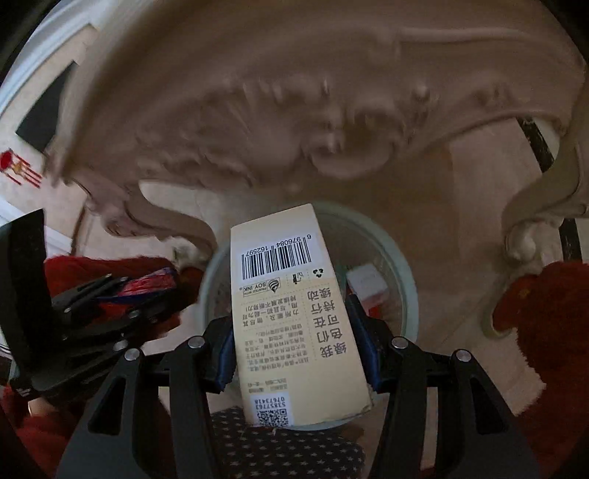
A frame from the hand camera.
Which of the two, the surface at <224, 341> or the surface at <429, 338>, is further from the camera? Answer in a sentence. I'd go with the surface at <429, 338>.
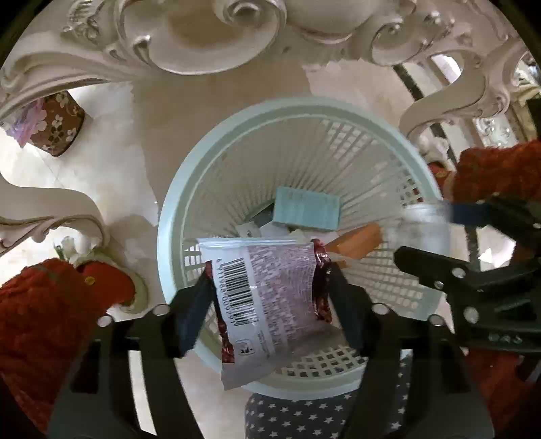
Which of the two, the surface at <207, 382> or the surface at <281, 387>, is further from the camera? Answer in a sentence. I'd go with the surface at <207, 382>.
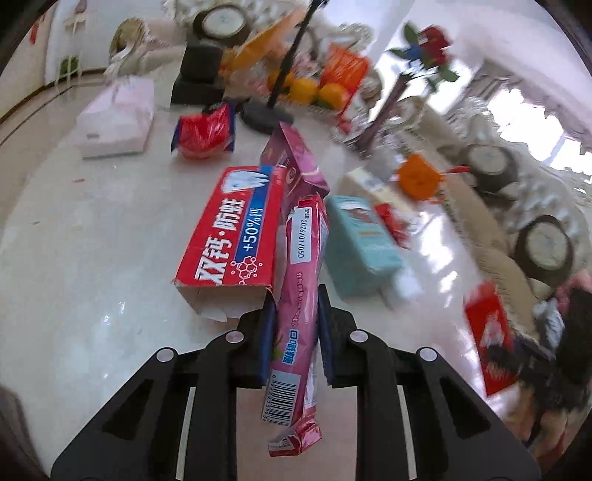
Which of the two, the surface at <333, 259> or the surface at <316, 318>, is further from the camera? Answer in a sentence. I'd go with the surface at <333, 259>.
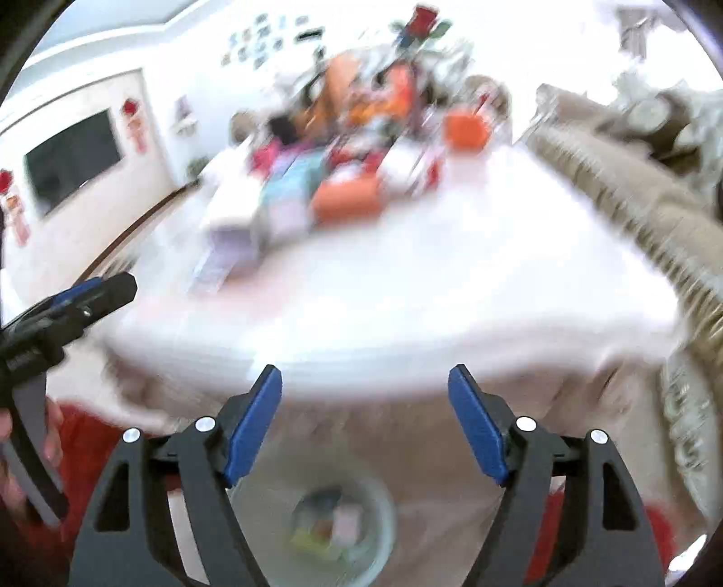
Which of the two, the surface at <236, 458> or the surface at <171, 193>, is further from the camera? Answer in a sentence. I'd go with the surface at <171, 193>.
